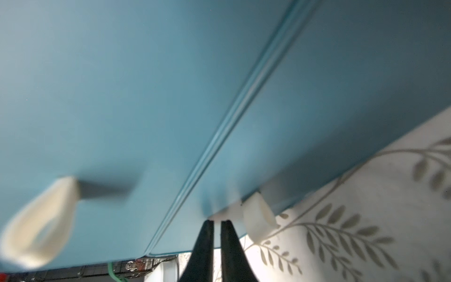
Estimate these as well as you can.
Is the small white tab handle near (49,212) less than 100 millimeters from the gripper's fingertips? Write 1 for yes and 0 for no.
1
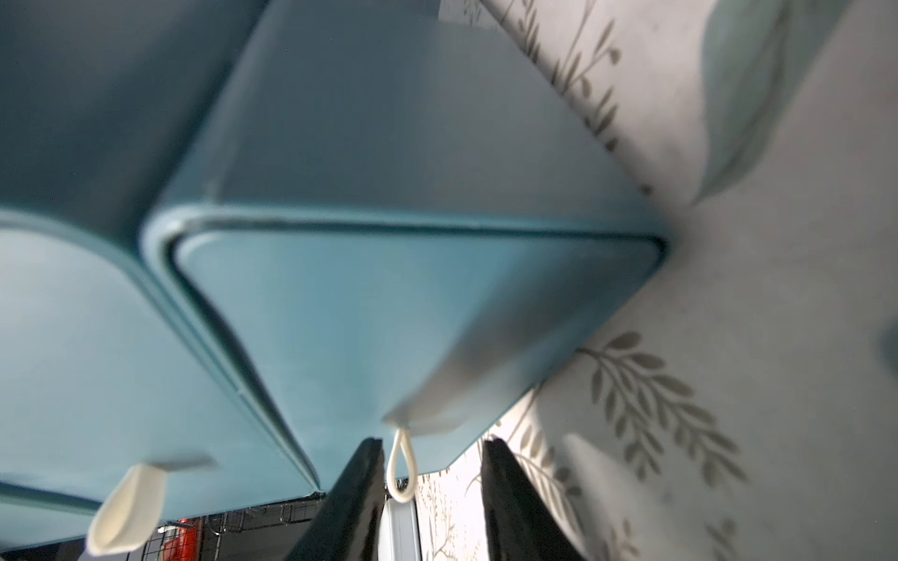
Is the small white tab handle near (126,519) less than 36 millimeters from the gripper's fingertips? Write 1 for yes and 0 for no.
0
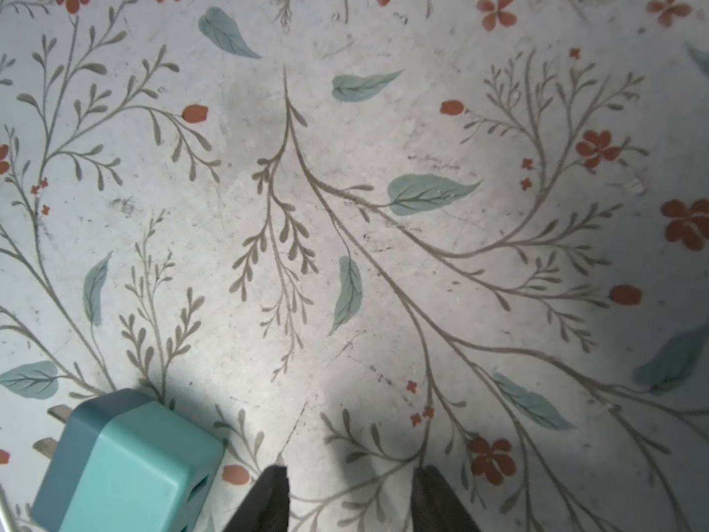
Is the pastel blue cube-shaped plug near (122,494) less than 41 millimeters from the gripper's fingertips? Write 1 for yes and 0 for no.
0
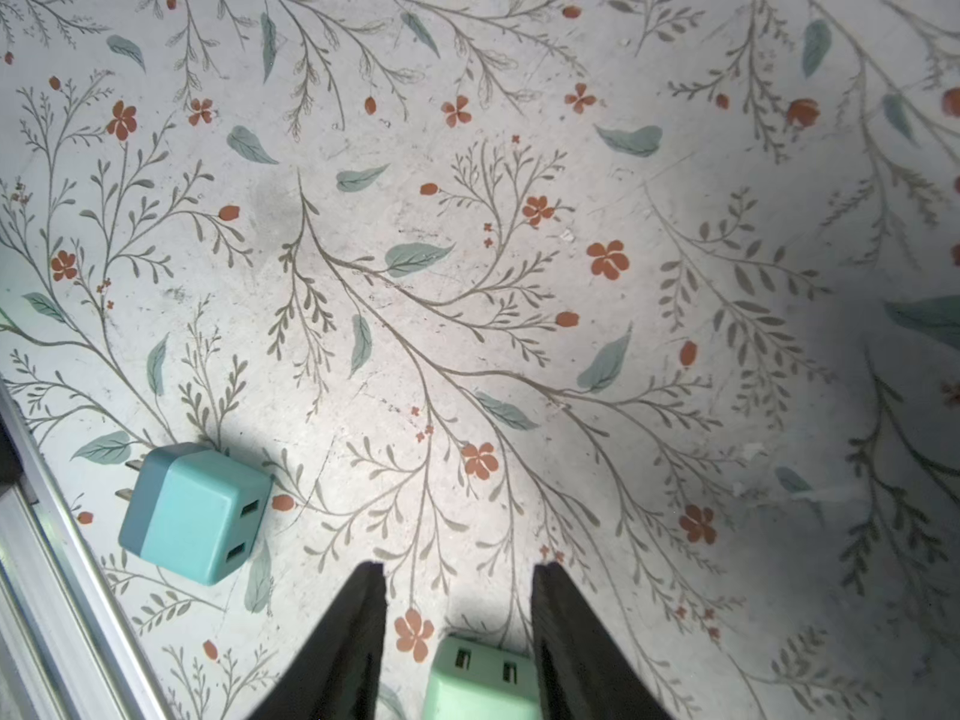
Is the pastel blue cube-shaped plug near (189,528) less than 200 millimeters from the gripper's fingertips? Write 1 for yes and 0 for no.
1
